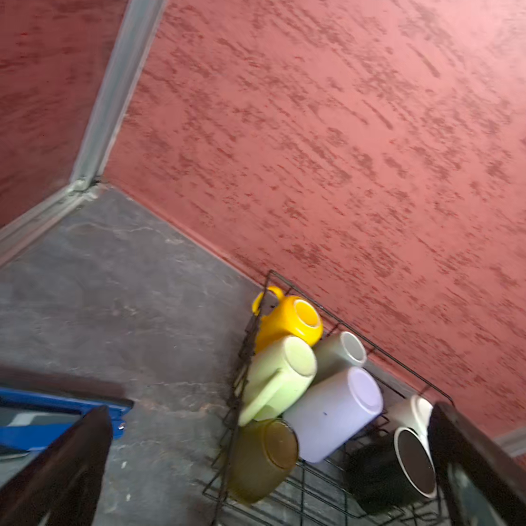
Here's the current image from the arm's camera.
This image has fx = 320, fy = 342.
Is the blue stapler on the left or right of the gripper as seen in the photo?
left
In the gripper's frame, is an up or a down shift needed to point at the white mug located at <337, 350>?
down
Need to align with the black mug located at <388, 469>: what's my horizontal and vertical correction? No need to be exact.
right 164 millimeters / down 365 millimeters
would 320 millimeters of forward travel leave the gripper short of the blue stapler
no
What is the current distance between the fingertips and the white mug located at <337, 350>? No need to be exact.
435 millimeters
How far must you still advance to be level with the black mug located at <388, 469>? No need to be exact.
192 millimeters
